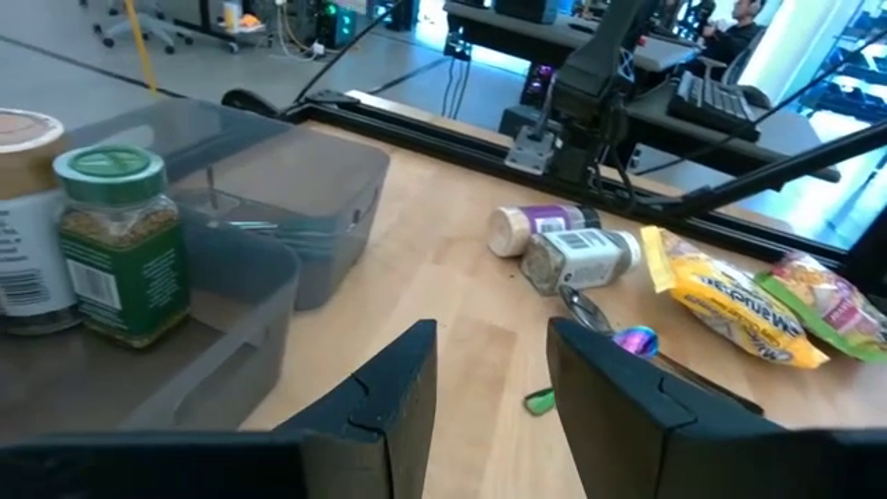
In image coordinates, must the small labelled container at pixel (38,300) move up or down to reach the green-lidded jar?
up
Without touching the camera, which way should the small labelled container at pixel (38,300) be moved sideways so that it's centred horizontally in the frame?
right
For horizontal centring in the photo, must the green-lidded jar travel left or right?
right
